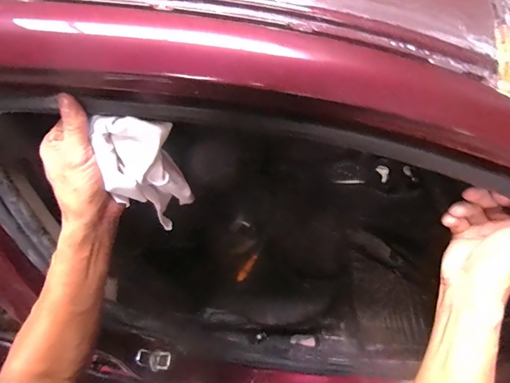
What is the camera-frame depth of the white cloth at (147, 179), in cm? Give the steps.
Edges: (132, 117), (166, 230)
True size across the line of sight: about 13.8 cm
Size in pixels = sqrt((166 - 132)^2 + (230 - 117)^2) = 118 px
Focal length: about 320 px
Depth = focal length * true size / size in pixels = 320 * 13.8 / 118 = 37.4 cm
